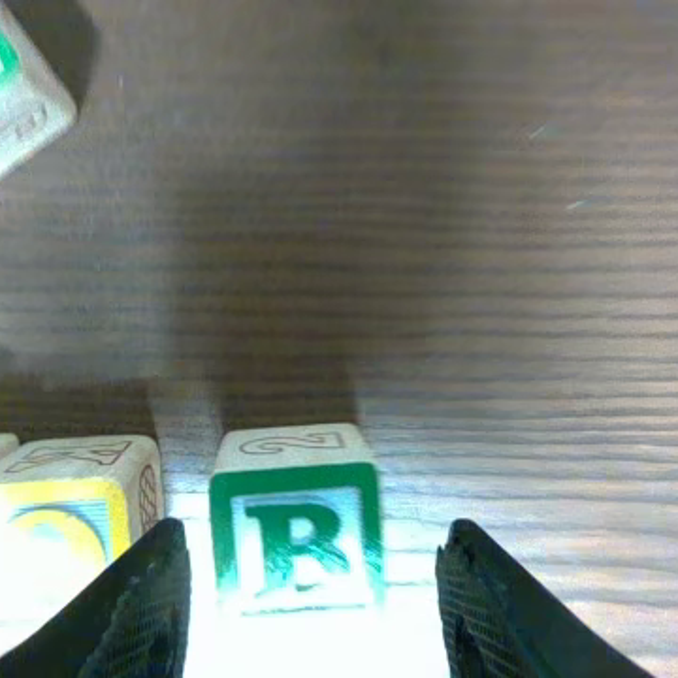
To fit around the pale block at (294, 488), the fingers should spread 2.9 centimetres.
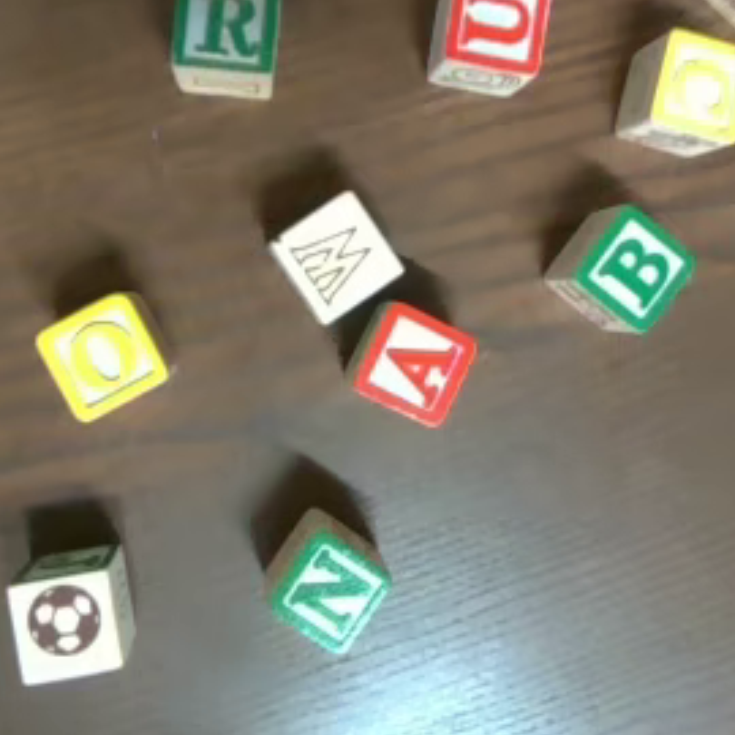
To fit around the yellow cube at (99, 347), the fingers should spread 3.2 centimetres.
